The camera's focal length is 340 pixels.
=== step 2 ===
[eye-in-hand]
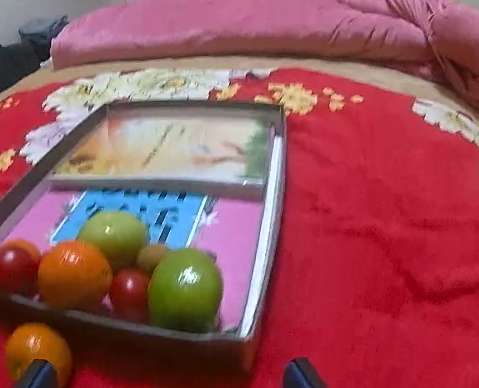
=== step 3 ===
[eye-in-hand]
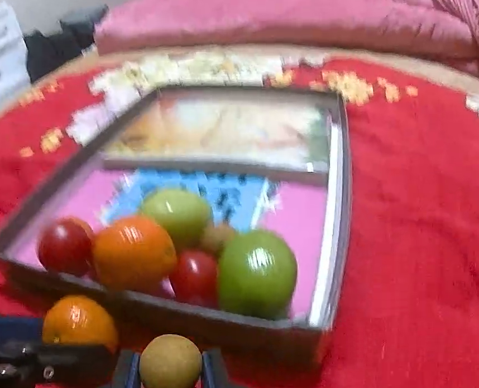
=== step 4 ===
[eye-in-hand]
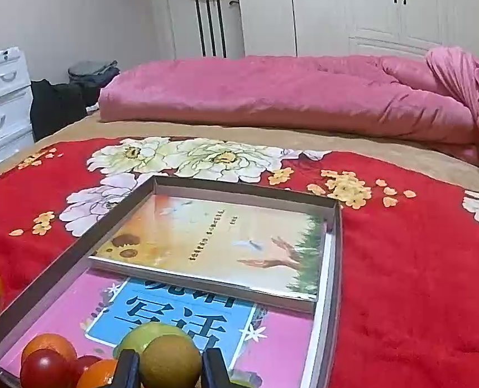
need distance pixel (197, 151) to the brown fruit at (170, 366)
0.465 m

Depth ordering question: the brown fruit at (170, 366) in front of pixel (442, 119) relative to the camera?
yes

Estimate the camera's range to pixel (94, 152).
0.555 m

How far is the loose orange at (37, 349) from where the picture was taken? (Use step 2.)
0.142 m

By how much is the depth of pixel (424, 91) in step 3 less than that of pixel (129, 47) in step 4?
2.383 m

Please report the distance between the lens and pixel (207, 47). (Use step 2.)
0.701 m

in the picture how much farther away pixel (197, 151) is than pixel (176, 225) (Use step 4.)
0.194 m

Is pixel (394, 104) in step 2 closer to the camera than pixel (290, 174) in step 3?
no

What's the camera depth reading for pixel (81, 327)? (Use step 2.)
0.157 m

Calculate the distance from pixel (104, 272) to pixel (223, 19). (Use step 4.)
3.323 m

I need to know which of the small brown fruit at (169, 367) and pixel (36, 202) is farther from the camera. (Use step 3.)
pixel (36, 202)

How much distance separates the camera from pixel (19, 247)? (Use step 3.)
0.218 m

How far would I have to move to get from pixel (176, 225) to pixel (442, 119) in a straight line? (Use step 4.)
0.621 m

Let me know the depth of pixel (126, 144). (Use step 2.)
0.352 m

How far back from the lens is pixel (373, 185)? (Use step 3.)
0.257 m

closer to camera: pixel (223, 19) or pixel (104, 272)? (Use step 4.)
pixel (104, 272)

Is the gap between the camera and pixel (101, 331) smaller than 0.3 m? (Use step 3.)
yes

